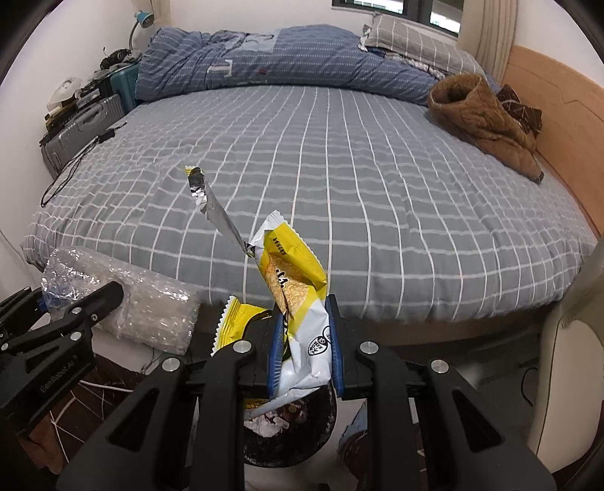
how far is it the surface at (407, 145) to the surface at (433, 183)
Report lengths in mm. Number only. 151
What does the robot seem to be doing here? It looks like it's dropping an empty-looking snack wrapper into a waste bin.
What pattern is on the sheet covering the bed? It has a grid of white lines on a grey background.
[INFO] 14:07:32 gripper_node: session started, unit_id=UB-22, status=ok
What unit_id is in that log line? The unit_id is UB-22.
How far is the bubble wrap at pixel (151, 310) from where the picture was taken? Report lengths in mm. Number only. 123
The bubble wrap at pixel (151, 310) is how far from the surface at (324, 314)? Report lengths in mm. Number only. 113
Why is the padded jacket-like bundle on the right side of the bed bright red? It isn't red, the bundle on the right side of the bed is brown.
